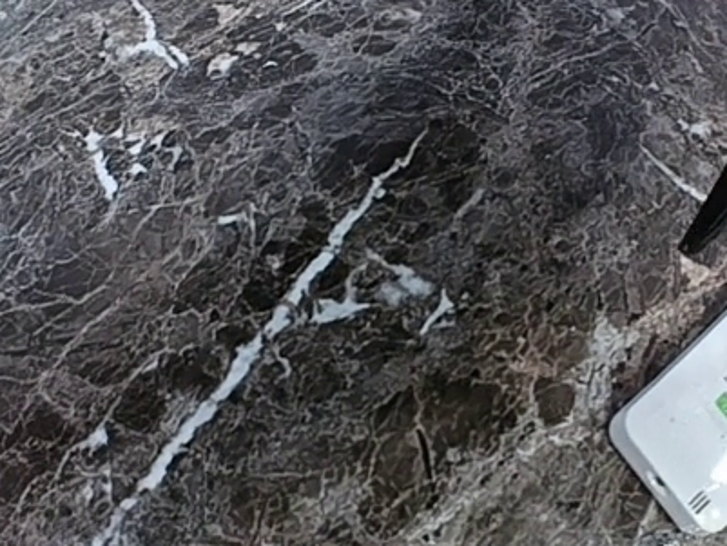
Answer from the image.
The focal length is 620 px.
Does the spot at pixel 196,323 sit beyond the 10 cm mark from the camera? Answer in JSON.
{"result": true}
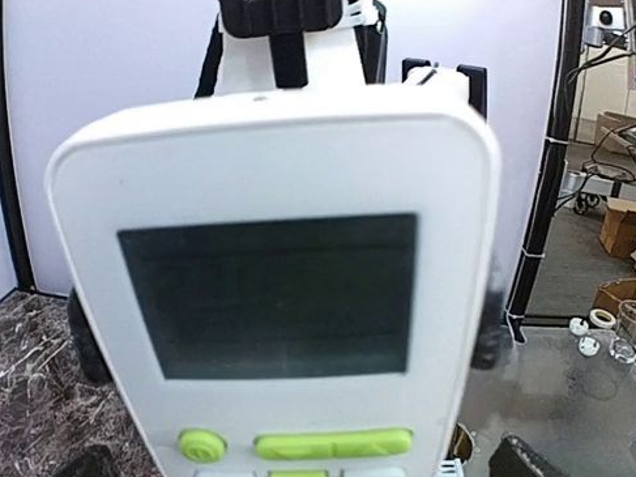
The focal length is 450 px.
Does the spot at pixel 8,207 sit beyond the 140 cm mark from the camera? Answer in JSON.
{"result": false}
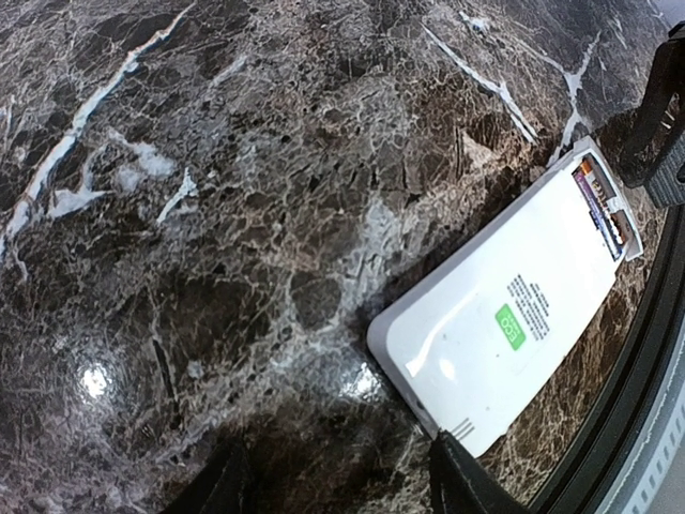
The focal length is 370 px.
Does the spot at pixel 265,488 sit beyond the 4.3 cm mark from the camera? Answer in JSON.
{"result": true}
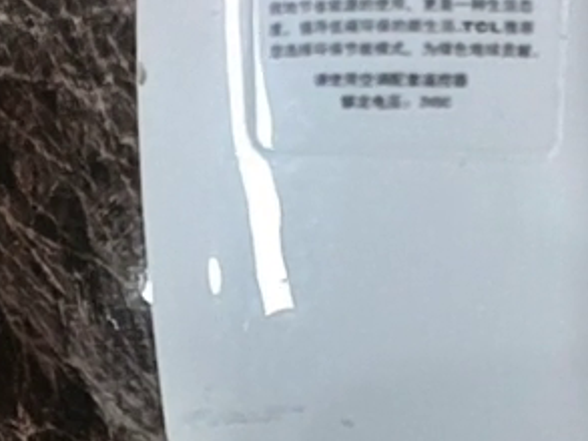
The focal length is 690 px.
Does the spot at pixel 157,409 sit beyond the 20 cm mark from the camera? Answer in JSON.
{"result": false}
